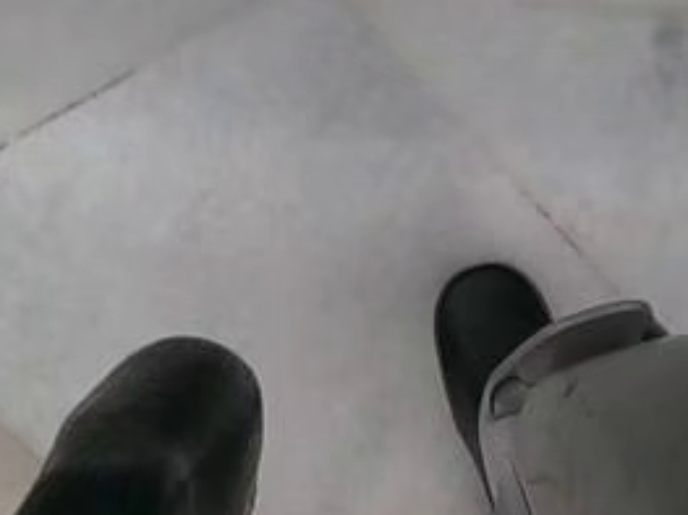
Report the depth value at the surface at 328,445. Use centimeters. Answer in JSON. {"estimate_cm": 60.8}
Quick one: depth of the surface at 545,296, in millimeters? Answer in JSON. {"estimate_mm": 596}
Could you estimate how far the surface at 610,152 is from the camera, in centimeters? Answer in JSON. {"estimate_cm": 59.1}
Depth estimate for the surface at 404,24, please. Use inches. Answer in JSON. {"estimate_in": 23.4}
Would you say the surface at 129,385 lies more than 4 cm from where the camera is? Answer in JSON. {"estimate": true}
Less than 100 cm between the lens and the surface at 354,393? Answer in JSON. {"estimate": true}
